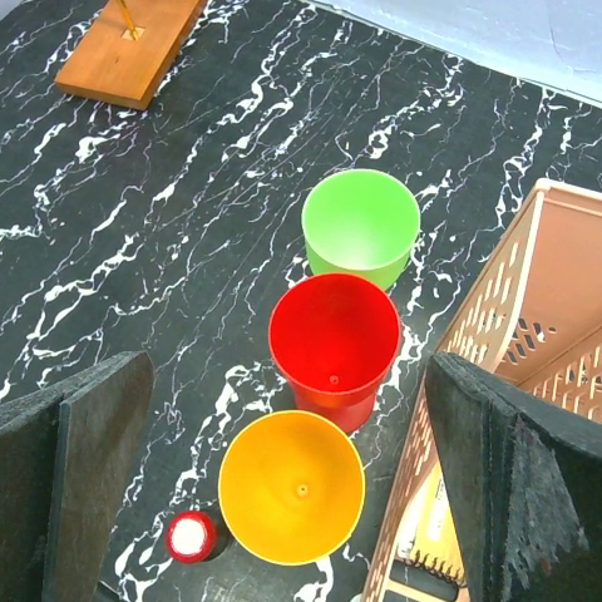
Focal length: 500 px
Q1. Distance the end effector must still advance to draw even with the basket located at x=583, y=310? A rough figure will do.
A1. 10 cm

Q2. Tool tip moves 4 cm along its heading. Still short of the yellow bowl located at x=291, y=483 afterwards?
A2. Yes

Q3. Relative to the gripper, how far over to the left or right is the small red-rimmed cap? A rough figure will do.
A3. Left 8 cm

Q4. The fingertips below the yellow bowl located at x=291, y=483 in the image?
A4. No

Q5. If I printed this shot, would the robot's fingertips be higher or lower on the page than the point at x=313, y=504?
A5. Higher

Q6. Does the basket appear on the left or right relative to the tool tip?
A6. Right

